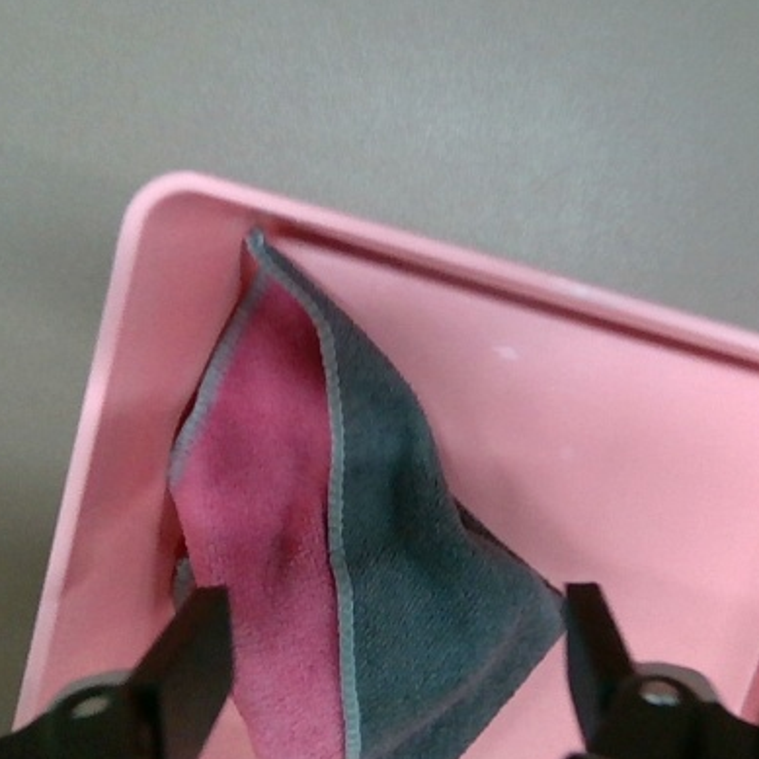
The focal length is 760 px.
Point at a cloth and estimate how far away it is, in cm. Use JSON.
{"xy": [350, 529], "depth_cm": 23.1}
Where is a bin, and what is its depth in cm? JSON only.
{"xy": [116, 371], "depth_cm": 17.0}
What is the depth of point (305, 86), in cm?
25.4
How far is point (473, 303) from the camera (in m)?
0.266
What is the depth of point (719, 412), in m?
0.275
